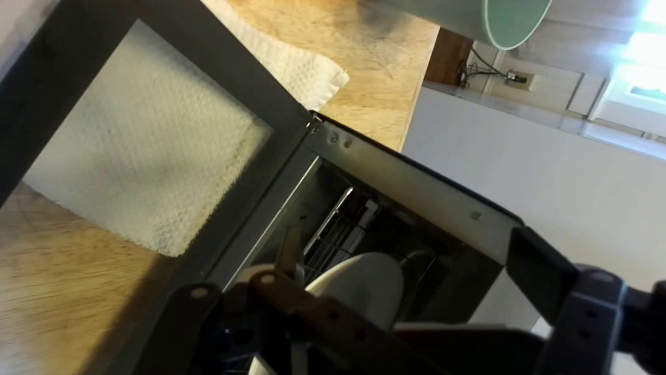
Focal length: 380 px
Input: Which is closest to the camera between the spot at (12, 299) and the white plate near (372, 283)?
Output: the spot at (12, 299)
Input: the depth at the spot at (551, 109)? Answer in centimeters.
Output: 177.1 centimeters
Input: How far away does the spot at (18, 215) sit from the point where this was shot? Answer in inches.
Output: 9.1 inches
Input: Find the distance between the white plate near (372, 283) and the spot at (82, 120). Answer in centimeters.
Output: 25.2 centimeters
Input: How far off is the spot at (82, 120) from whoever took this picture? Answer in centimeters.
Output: 21.8 centimeters
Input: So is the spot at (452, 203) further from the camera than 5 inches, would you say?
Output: yes
